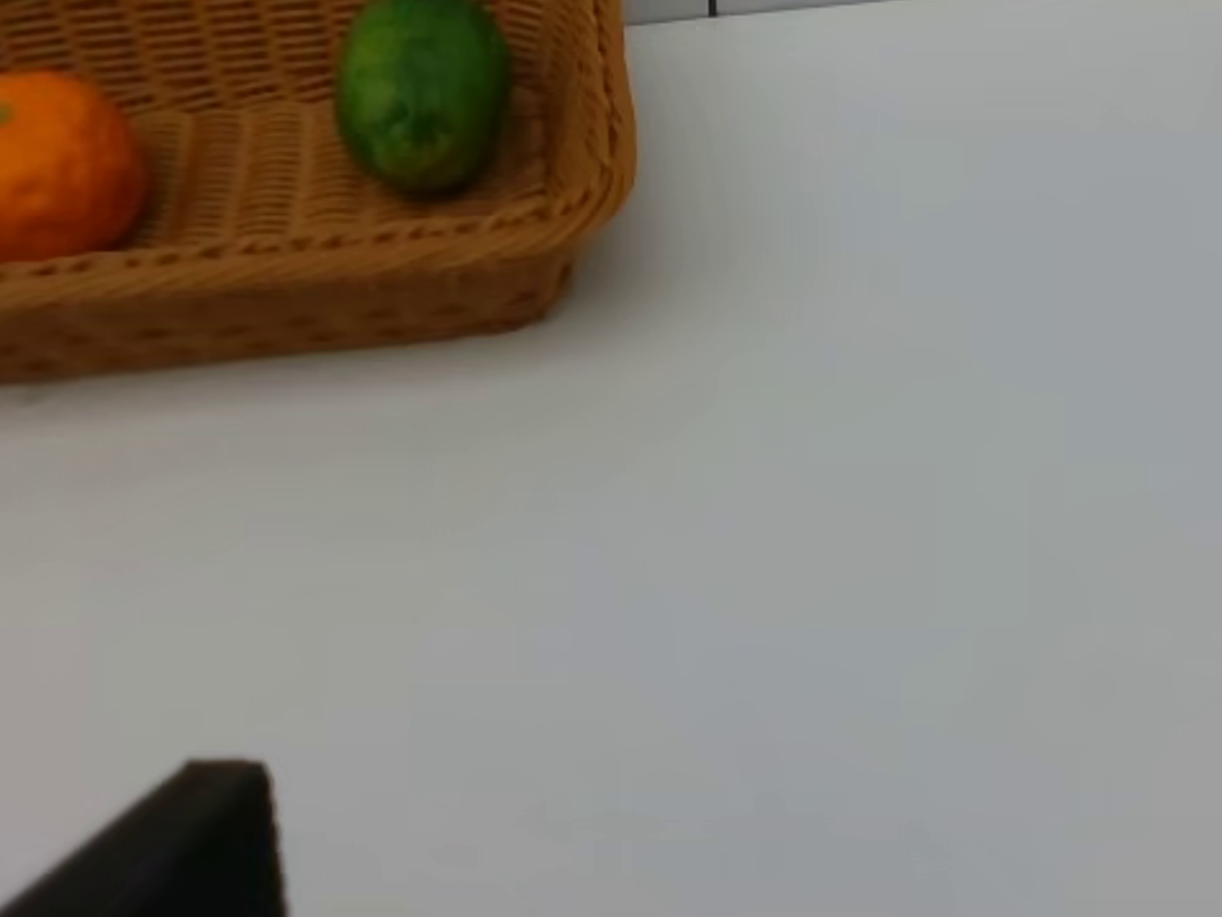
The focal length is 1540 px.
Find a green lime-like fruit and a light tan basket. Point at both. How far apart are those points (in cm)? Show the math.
Green lime-like fruit: pixel (422, 86), depth ≈ 48.9 cm
Light tan basket: pixel (252, 306), depth ≈ 47.3 cm
Difference in the image plane ≈ 8.6 cm
Depth difference = 48.9 - 47.3 = 1.6 cm
Straight-line distance = √(difference in the image plane² + depth difference²) = √(8.6² + 1.6²) = 8.7 cm
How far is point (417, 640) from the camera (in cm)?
42.5
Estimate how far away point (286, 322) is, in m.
0.484
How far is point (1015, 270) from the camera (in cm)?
50.9
